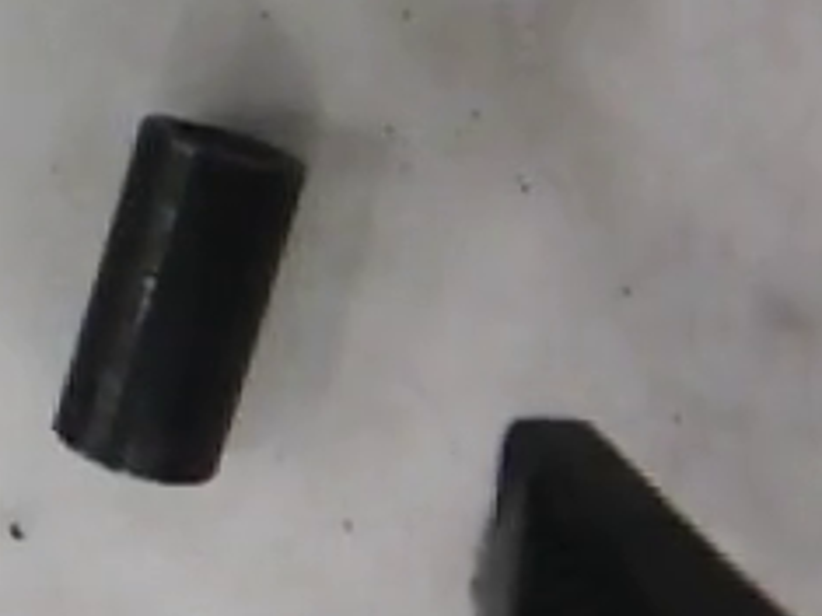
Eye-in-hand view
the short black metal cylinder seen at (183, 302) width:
1.8 cm
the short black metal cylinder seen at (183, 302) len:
3.6 cm
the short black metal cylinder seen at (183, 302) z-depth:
17.3 cm
